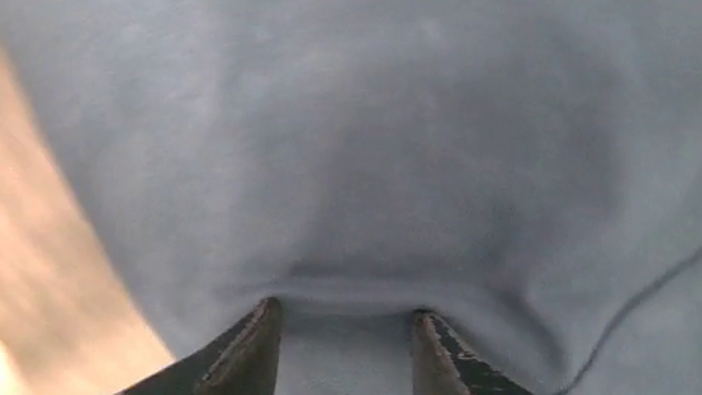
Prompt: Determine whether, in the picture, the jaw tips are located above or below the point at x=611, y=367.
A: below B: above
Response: B

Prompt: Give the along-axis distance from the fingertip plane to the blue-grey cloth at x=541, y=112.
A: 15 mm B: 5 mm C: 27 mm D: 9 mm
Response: C

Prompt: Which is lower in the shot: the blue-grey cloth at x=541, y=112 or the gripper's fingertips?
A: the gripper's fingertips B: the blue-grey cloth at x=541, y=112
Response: A

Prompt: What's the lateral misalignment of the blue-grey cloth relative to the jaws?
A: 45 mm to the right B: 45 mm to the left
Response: A

